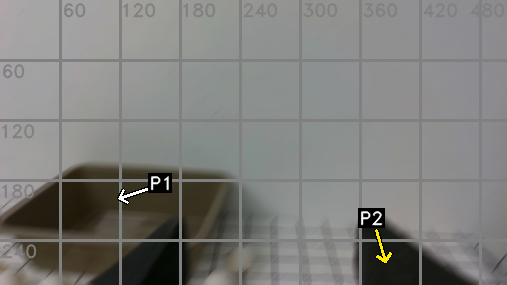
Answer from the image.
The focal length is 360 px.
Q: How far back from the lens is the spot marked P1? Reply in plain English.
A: I'd say 677 mm.
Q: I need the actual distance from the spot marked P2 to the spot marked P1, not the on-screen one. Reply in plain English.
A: Roughly 658 mm.
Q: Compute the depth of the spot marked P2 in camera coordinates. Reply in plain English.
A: Maybe 95 mm.
